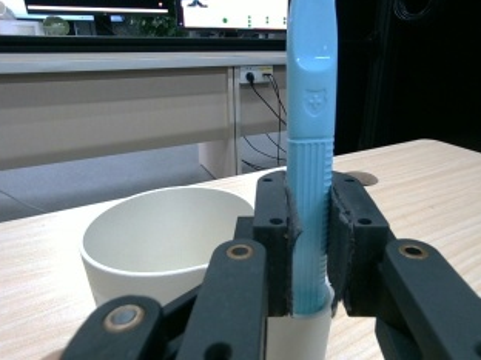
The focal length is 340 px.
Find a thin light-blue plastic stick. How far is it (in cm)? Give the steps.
Position in the image: (312, 62)
Edge pixels: (289, 153), (332, 153)
Apparent size = 332 - 289 = 43 px
Physical size ~ 1.1 cm
Distance = focal length * physical size / apparent size = 340 * 1.1 / 43 = 8.7 cm
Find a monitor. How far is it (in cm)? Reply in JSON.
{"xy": [215, 10], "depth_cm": 168.6}
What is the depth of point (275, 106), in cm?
169.9
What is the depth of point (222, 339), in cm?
4.8
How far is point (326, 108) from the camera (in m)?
0.084
